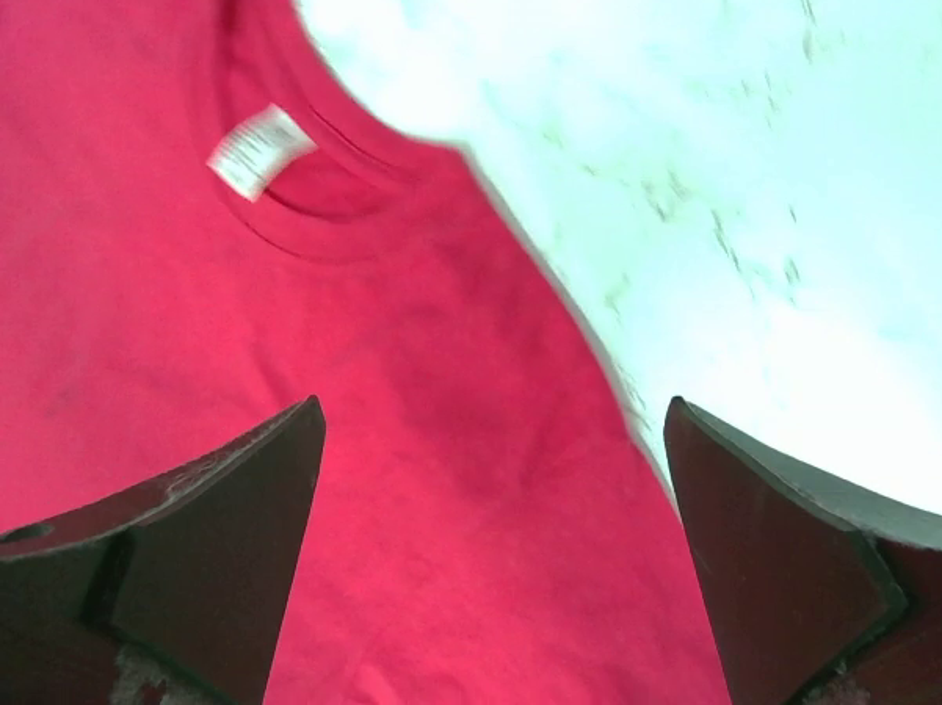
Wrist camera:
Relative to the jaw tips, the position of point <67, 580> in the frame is lower.
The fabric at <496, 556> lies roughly 6 in from the fingertips.
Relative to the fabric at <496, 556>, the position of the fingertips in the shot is higher.
